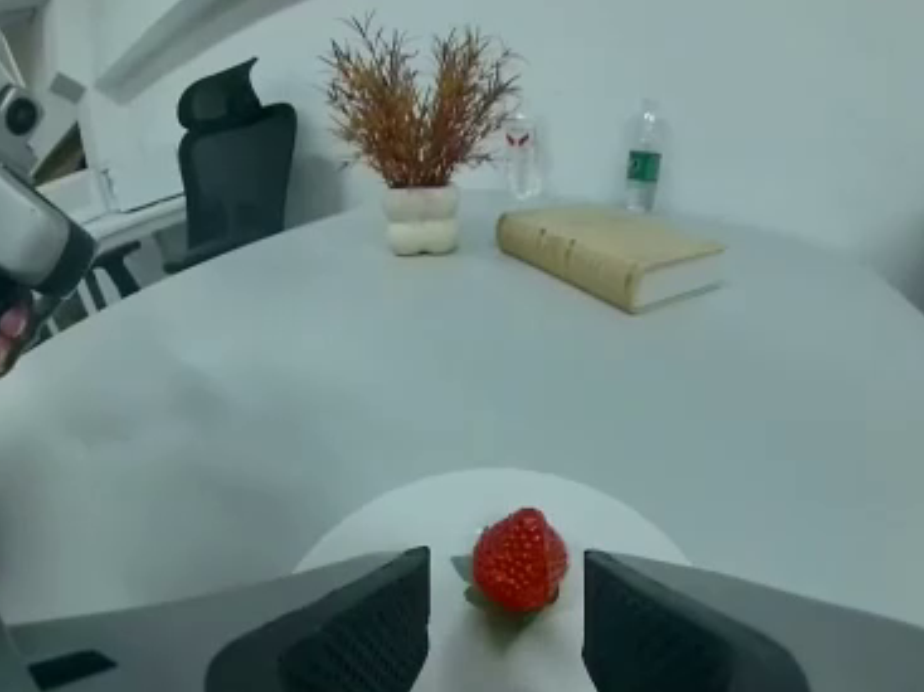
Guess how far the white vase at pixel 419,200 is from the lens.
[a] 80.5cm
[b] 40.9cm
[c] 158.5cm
b

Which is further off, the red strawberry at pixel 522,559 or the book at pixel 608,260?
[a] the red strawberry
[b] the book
b

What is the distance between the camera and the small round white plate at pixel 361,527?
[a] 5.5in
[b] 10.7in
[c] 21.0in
a

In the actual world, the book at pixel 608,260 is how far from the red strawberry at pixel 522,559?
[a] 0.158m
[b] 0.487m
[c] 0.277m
c

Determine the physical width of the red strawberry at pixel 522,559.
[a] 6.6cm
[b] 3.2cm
b

